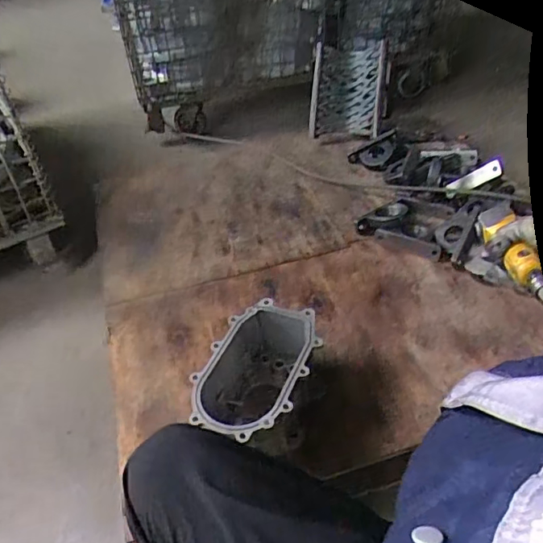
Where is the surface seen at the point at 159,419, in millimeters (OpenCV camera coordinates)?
(-202, 266, 956)

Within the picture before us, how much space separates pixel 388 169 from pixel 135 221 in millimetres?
675

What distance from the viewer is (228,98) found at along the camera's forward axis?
168.9cm

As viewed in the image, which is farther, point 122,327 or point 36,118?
point 36,118

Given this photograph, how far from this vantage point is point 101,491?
0.96 m

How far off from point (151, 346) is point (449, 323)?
58.2 cm

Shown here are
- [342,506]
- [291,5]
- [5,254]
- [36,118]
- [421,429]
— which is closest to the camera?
[342,506]

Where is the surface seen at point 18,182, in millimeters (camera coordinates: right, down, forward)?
(-608, -214, 1280)

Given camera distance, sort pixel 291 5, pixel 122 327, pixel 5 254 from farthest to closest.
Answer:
pixel 291 5 → pixel 5 254 → pixel 122 327

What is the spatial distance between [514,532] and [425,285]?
0.93 meters

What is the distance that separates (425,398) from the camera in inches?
36.47

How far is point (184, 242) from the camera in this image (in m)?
1.30

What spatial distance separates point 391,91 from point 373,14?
0.829 feet

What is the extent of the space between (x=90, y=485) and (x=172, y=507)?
1.973 ft

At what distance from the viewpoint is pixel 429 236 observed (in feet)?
3.86

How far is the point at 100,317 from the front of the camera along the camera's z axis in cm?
127.1

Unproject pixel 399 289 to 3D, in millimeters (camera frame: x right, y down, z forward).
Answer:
(268, 38, 1108)

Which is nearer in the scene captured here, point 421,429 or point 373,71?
point 421,429

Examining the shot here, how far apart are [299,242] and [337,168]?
301 mm

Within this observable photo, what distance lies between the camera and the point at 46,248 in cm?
137.8

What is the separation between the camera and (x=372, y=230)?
3.996ft

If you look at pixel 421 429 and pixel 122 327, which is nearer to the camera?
pixel 421 429

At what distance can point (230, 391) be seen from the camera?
91.8 centimetres
